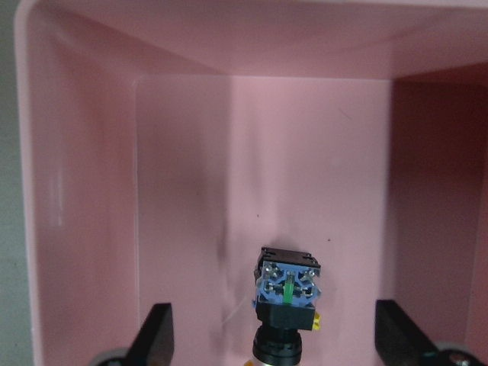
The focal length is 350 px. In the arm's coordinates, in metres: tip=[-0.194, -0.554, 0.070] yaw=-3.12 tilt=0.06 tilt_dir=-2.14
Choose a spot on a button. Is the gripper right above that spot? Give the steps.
Button: at (287, 301)
Spot straight below the gripper: (265, 284)
Error right in the picture ≈ 0.013 m
Error up in the picture ≈ -0.009 m
Picture right, in the arm's axes = (cos(yaw), sin(yaw)) = (cos(-3.12), sin(-3.12)) = (-1.000, -0.022)
Picture up, in the arm's axes = (-sin(yaw), cos(yaw)) = (0.022, -1.000)
Move = error right × picture right + error up × picture up = 0.013 × (-1.000, -0.022) + (-0.009) × (0.022, -1.000) = (-0.013, 0.009) m
New position = tip + move = (-0.194, -0.554) + (-0.013, 0.009) = (-0.207, -0.545) m
Length of the move = √((-0.013)² + 0.009²) = 0.016 m
Lined up (within 0.02 m)? 0.016 < 0.02, so yes
